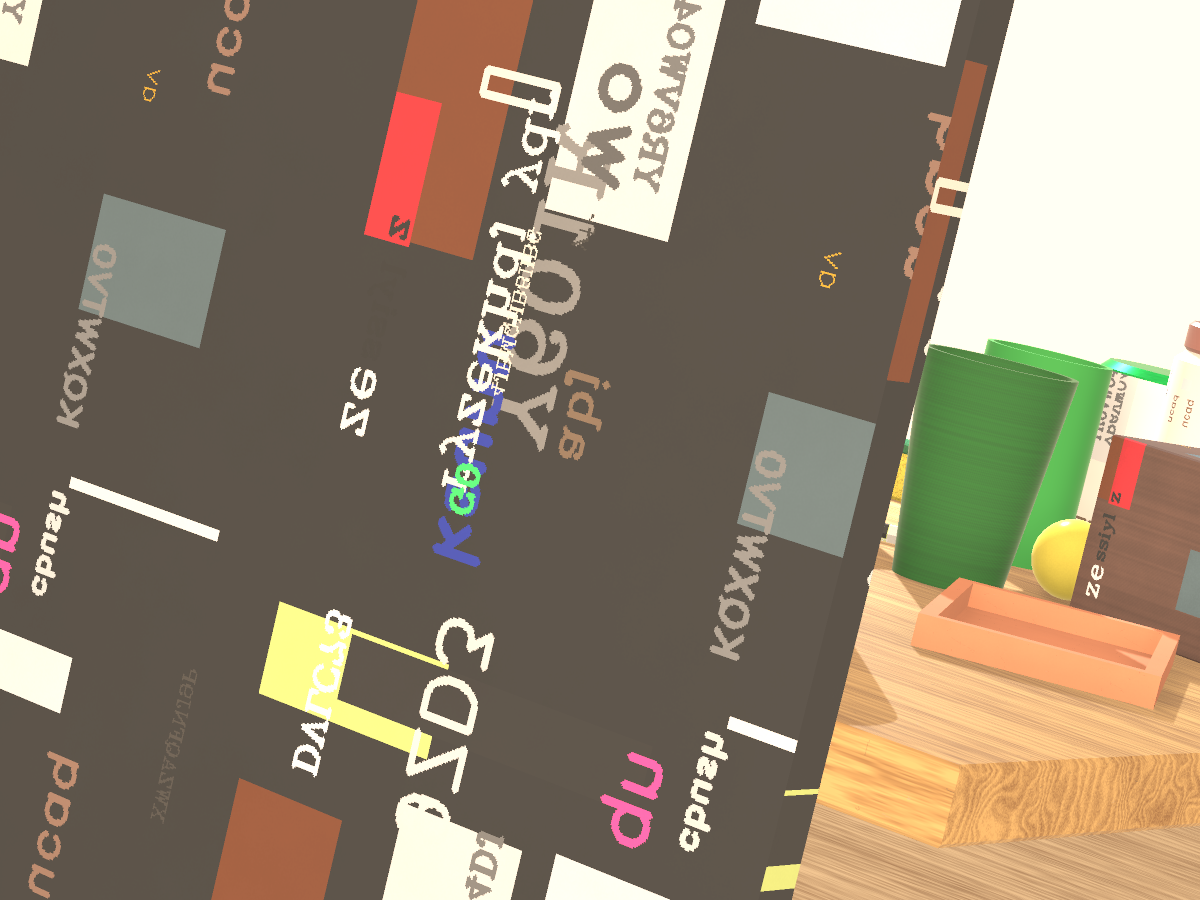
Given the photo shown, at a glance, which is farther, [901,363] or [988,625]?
[988,625]

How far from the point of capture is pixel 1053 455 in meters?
1.857

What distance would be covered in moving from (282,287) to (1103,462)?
76.6 cm

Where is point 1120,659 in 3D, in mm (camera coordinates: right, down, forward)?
(227, 91, 1583)

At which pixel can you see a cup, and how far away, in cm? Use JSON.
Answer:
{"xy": [975, 464], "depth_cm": 169.0}

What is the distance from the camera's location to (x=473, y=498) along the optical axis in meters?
1.208

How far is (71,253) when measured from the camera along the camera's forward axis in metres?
1.320

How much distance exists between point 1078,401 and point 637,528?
72.7 cm

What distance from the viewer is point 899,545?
1.719 meters

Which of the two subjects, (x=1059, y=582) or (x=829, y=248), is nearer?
(x=829, y=248)

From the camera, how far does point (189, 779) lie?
4.183ft

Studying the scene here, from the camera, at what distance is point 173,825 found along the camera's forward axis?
127.8 centimetres

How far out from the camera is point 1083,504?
1.932 metres

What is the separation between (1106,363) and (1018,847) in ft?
9.064

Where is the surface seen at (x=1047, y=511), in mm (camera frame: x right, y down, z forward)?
(229, 32, 1862)

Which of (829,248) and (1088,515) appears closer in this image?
(829,248)

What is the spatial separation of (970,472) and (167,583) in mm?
522

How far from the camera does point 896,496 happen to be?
204.2cm
